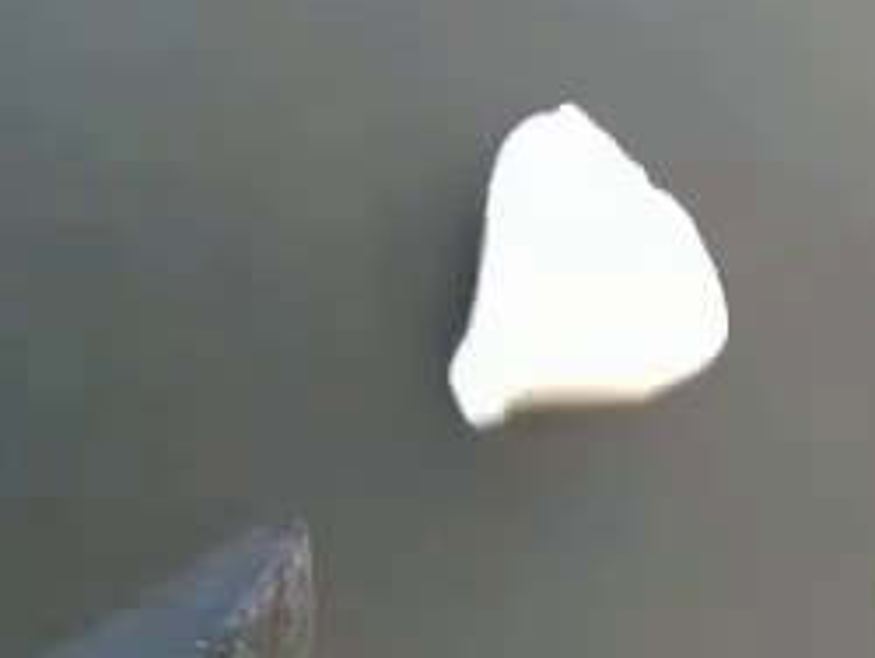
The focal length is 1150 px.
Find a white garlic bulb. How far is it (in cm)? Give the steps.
Location: (586, 278)
Edge pixels: (549, 112), (597, 402)
Span in the image = sqrt((597 - 549)^2 + (402 - 112)^2) = 294 px
Physical span ≈ 4.1 cm
Depth = focal length * physical span / span in the image = 1150 * 4.1 / 294 = 16.0 cm
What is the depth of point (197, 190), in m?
0.148
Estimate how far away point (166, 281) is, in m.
0.148
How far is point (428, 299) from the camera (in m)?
0.160
